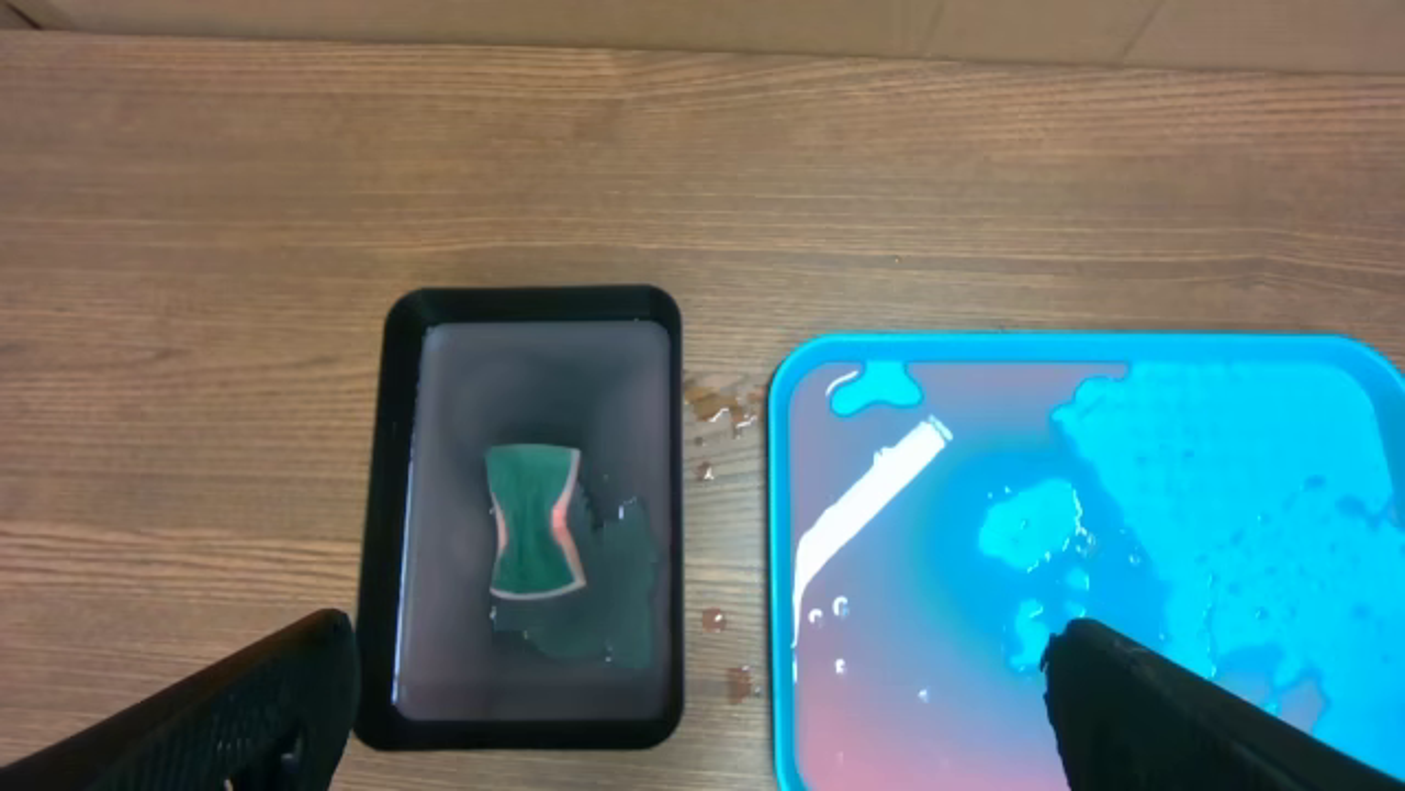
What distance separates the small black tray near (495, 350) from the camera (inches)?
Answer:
18.9 in
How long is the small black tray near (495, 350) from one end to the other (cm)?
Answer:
28.2 cm
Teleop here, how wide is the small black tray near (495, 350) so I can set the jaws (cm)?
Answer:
19.2 cm
